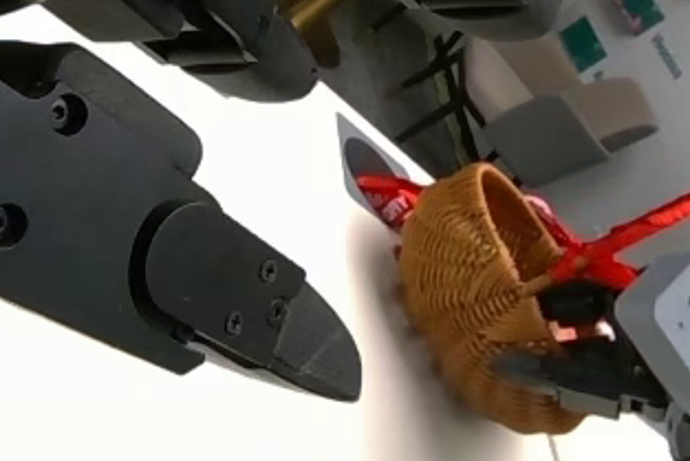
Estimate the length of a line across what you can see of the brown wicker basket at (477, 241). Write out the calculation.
Real span: about 17.0 cm
Edge pixels: (467, 168), (501, 421)
Apparent span = sqrt((501 - 467)^2 + (421 - 168)^2) = 255 px
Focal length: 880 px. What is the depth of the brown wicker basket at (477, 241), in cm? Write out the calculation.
Depth = focal length * real span / apparent span = 880 * 17.0 / 255 = 58.7 cm
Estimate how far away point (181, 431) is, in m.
0.36
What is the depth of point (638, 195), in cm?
316.2
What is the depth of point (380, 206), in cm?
66.4
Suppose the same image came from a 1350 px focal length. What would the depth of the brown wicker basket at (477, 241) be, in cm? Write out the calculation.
Depth = focal length * real span / apparent span = 1350 * 17.0 / 255 = 90.0 cm
